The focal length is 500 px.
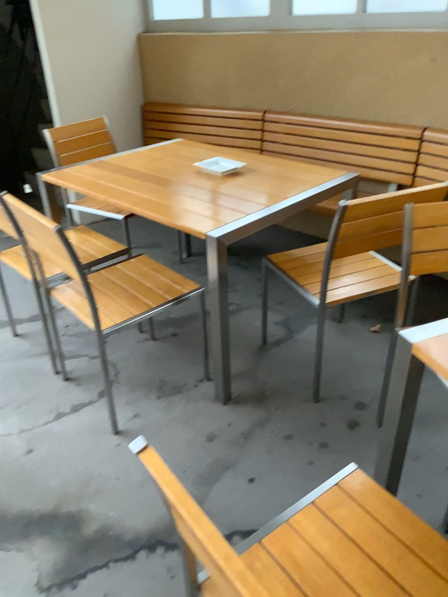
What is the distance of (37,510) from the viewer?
5.19 ft

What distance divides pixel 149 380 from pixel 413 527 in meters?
1.32

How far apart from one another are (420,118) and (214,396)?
1.86 meters

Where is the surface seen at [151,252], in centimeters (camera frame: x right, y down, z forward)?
(-46, -26, 320)

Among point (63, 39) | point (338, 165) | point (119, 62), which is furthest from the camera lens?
point (119, 62)

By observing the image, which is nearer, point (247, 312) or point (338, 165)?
point (247, 312)

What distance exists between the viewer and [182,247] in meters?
3.22

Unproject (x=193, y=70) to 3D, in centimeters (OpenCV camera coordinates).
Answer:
(-21, -158, 353)

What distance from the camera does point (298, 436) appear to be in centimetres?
183

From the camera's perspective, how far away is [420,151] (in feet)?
8.71

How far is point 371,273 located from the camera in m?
1.93

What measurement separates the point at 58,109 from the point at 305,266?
85.4 inches

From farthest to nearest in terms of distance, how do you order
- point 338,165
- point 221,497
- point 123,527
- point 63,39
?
point 63,39 → point 338,165 → point 221,497 → point 123,527

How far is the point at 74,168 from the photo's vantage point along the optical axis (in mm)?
2447

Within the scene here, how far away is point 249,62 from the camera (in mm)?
3266

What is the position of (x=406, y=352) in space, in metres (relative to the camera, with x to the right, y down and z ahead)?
(0.60, 0.20, 1.63)

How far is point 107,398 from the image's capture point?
1964 mm

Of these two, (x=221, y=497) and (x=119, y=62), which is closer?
(x=221, y=497)

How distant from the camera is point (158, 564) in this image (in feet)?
4.63

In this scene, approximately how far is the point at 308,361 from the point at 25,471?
48.6 inches

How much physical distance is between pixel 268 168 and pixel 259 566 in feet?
5.74

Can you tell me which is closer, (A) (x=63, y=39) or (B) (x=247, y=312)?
(B) (x=247, y=312)

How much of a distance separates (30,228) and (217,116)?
2.12 metres
